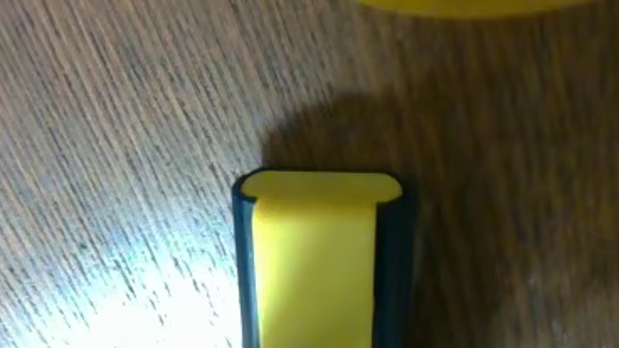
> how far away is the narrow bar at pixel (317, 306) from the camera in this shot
7.3 centimetres
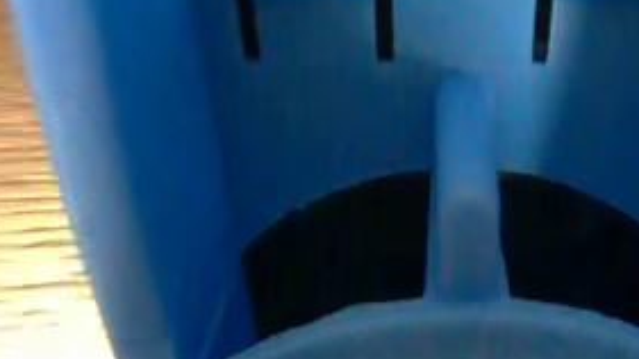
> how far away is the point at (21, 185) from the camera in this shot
10.8 centimetres
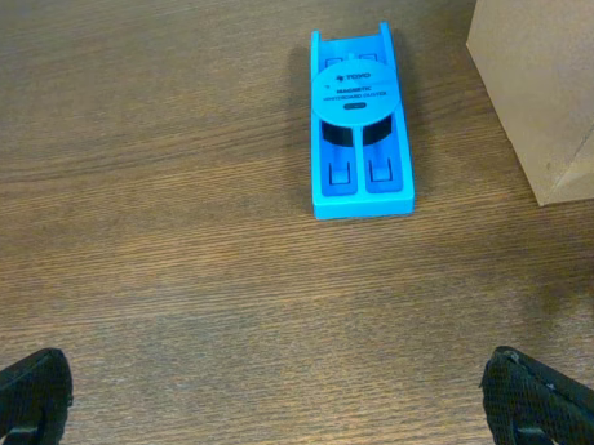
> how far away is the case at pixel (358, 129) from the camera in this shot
23.1 centimetres
